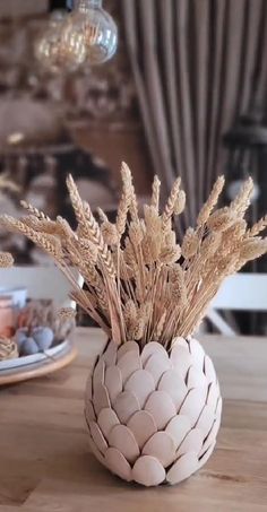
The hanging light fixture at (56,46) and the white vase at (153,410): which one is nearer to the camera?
white vase
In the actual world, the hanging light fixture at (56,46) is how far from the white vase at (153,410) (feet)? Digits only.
4.9
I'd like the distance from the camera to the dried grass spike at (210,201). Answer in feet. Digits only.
3.9
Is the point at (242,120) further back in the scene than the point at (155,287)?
yep
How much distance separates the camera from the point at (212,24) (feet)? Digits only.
10.5
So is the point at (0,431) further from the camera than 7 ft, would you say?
nope
